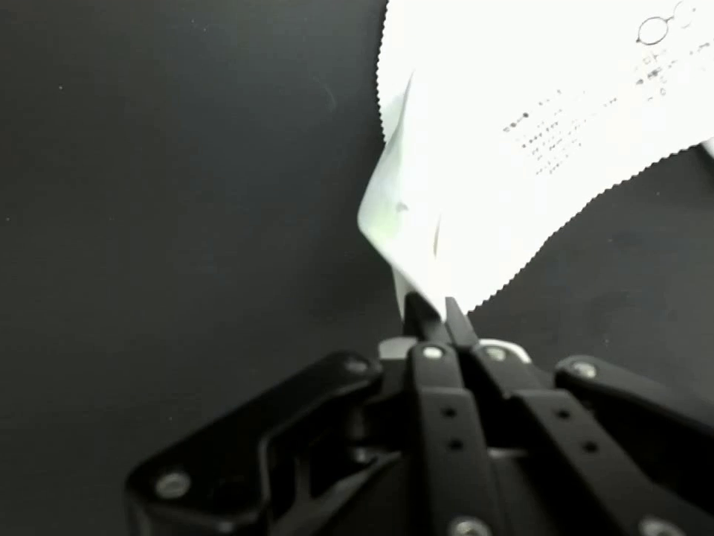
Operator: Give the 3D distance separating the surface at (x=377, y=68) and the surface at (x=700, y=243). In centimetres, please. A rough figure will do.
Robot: It's about 17 centimetres.
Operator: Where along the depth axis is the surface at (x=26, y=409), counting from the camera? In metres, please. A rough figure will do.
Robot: Somewhere near 0.30 metres.
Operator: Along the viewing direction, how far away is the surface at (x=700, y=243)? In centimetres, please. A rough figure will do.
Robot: About 27 centimetres.
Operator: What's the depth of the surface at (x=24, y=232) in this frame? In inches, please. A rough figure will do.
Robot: It's about 11 inches away.
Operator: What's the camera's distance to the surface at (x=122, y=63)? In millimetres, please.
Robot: 248 millimetres from the camera.
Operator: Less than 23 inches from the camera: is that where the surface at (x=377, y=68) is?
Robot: yes
